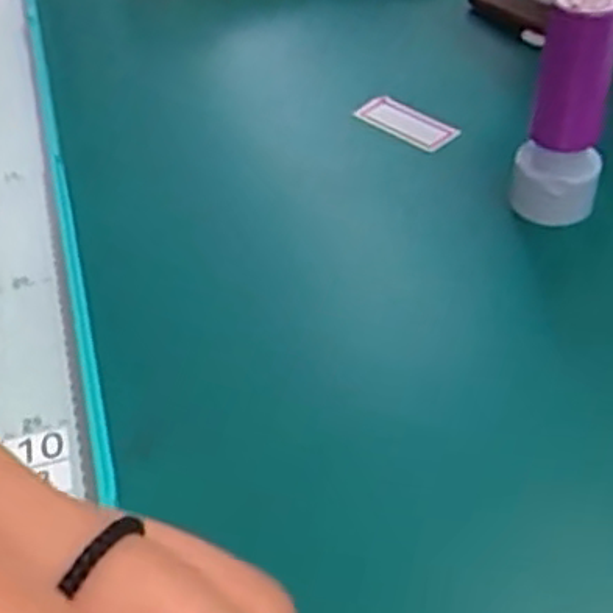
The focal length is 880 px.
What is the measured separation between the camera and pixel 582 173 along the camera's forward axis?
24.1 centimetres

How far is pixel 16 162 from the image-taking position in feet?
0.90

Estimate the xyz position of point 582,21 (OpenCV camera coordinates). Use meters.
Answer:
(0.068, -0.070, 0.217)

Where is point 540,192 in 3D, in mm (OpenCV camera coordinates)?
(66, -32, 247)

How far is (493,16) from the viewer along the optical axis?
0.35 meters

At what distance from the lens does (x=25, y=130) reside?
29.2 centimetres

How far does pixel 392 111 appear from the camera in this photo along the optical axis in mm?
298

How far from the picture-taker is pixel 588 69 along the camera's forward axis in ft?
0.75

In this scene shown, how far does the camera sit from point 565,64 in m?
0.23

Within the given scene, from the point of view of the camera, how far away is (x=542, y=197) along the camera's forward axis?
0.25 meters

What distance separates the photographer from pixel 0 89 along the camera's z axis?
0.32 metres
